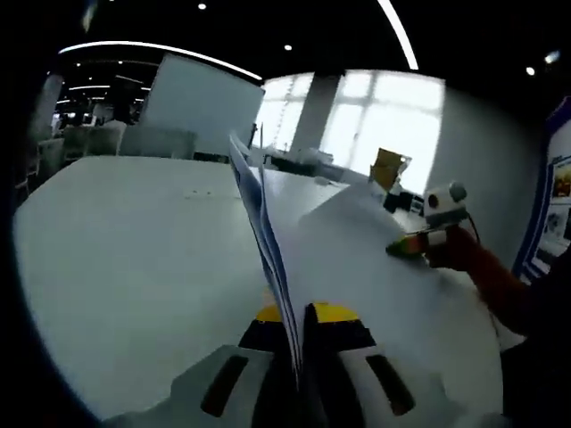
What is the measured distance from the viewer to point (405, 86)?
1955 millimetres

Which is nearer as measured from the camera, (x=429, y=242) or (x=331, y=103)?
(x=429, y=242)

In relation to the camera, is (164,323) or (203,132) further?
(203,132)

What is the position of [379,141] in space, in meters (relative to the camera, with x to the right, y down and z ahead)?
(1.082, -1.027, 2.337)

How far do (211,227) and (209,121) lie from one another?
1140 mm

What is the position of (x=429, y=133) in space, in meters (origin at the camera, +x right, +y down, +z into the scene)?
(1.654, -1.058, 1.867)

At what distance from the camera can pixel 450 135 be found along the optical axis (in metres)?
1.69

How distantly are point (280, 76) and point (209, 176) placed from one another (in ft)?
14.01

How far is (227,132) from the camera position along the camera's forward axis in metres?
1.21

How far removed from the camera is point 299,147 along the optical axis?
3.21m

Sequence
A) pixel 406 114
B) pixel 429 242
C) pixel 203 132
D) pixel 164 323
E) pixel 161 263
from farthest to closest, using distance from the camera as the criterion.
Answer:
pixel 406 114
pixel 203 132
pixel 429 242
pixel 161 263
pixel 164 323

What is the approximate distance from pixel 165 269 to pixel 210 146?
1.25 m

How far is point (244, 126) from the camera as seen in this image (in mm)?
1304

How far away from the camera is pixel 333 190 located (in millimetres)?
1076

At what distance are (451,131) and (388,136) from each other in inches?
36.18

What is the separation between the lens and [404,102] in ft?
6.62

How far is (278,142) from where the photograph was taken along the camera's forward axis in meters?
3.55

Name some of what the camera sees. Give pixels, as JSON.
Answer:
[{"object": "broad white tabletop", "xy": [125, 259]}]
